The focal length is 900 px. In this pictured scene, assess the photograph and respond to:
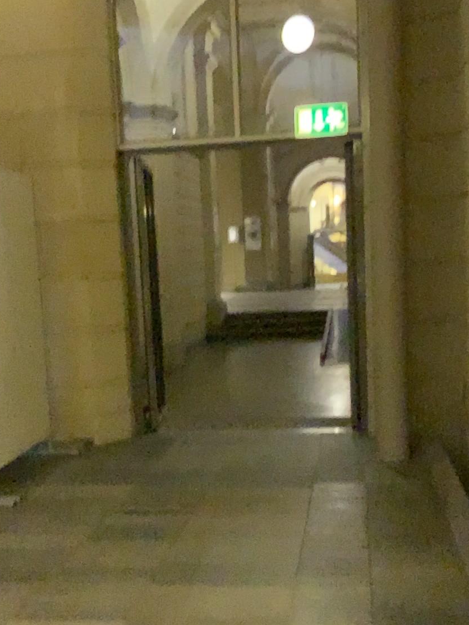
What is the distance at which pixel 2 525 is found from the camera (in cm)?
447

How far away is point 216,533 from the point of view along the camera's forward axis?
4.24 m

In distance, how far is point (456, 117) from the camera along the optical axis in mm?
4940

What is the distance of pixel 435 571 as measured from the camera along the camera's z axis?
3654 millimetres

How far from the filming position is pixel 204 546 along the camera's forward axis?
13.3 feet

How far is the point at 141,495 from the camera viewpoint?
16.1ft

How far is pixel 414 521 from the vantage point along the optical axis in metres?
4.42
